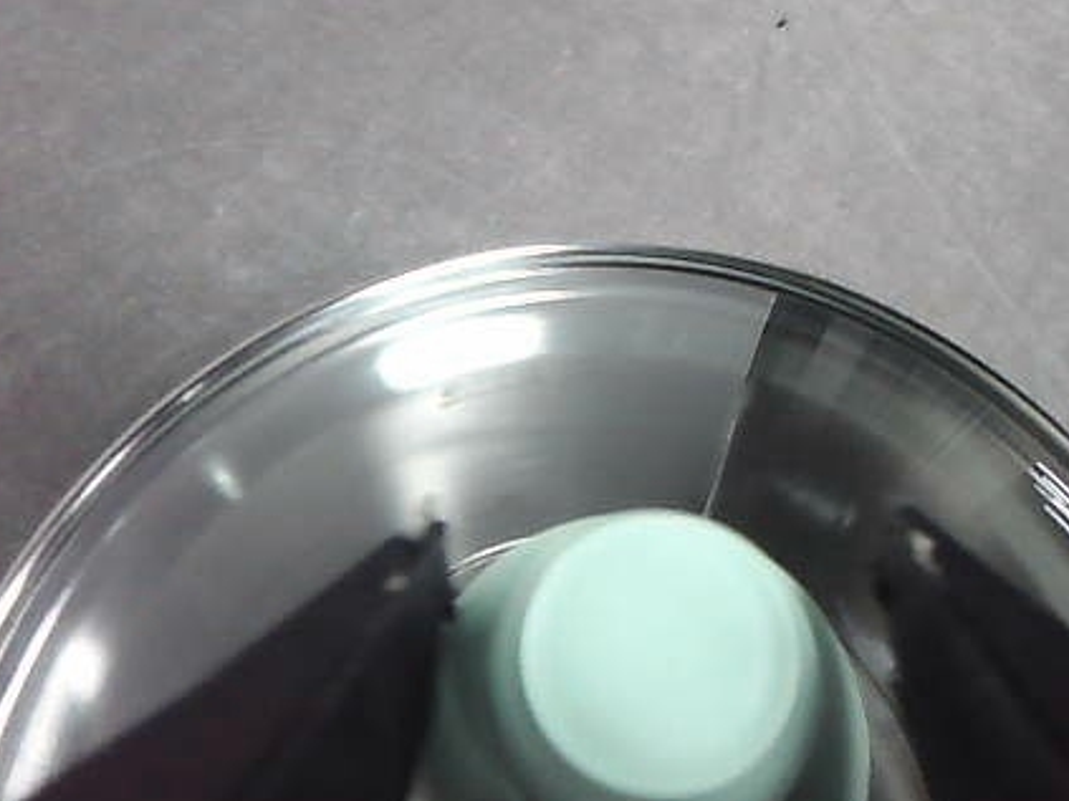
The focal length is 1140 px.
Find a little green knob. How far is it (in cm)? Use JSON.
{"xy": [660, 680], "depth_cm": 10.5}
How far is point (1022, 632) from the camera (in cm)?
9.2
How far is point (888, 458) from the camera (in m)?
0.179
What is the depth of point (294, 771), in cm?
8.3
